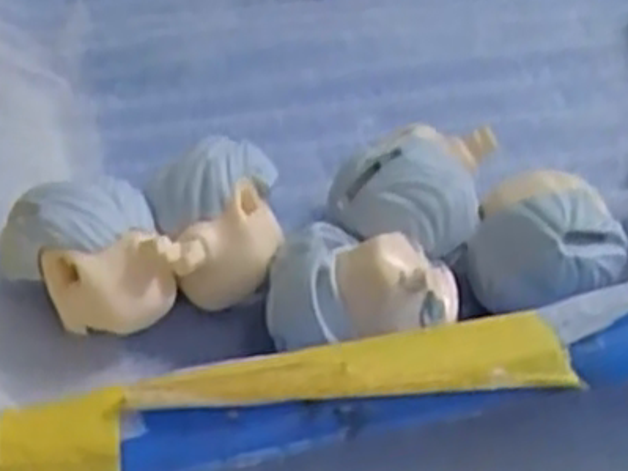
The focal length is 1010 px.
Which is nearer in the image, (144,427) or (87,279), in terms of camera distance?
(144,427)

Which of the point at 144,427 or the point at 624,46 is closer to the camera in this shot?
the point at 144,427

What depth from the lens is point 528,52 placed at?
21.8cm

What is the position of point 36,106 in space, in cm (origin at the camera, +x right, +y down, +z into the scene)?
(-5.5, -2.6, 19.6)

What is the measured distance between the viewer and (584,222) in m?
0.156

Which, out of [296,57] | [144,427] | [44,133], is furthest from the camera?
[296,57]

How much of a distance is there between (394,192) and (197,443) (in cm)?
5.7

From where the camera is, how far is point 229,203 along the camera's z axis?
6.13 inches

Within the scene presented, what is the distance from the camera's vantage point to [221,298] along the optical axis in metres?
0.159

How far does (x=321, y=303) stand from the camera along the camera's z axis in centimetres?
14.9

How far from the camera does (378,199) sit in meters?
0.163

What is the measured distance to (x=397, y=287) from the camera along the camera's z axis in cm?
14.6

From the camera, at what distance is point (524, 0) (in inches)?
8.98

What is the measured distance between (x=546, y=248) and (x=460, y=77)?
6.4cm

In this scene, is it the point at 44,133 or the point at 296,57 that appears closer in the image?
the point at 44,133

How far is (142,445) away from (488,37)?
0.131 meters

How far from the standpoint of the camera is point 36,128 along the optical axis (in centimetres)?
19.0

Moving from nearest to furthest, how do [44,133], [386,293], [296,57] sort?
[386,293]
[44,133]
[296,57]

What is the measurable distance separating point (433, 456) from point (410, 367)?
19 millimetres

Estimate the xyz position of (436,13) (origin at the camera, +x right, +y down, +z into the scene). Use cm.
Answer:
(2.7, -4.8, 22.2)

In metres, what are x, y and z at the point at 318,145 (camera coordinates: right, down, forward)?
(0.001, -0.018, 0.198)

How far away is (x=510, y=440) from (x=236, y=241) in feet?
0.163

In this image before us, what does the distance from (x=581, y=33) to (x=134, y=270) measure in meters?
0.123
